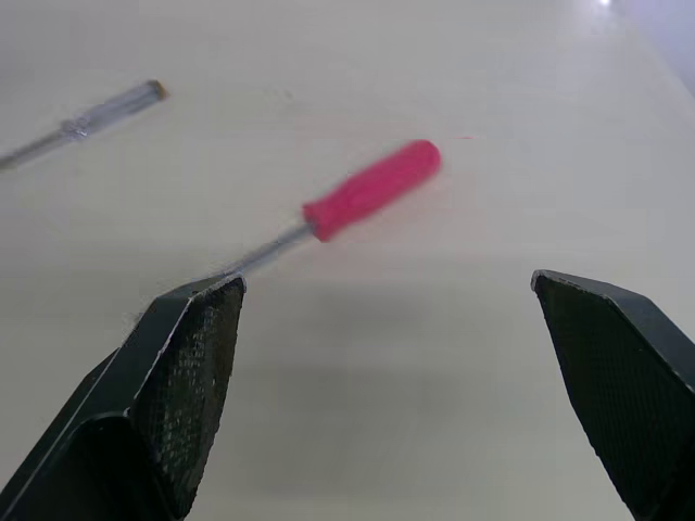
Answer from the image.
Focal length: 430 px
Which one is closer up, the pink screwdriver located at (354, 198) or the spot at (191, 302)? the spot at (191, 302)
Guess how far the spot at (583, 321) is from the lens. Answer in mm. 80 millimetres
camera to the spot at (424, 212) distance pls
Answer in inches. 8.0 inches
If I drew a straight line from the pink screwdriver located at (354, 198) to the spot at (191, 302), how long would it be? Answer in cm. 14.2 centimetres
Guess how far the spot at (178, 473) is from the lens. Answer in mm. 64 millimetres
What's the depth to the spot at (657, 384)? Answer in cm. 6.1 centimetres
